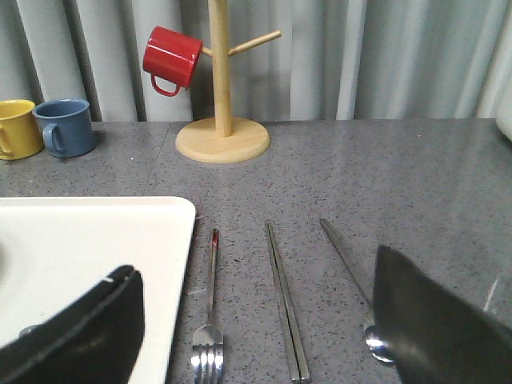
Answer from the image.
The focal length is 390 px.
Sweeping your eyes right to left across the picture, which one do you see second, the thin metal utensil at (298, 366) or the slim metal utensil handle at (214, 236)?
The slim metal utensil handle.

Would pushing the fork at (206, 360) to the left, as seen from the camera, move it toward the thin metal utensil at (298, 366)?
No.

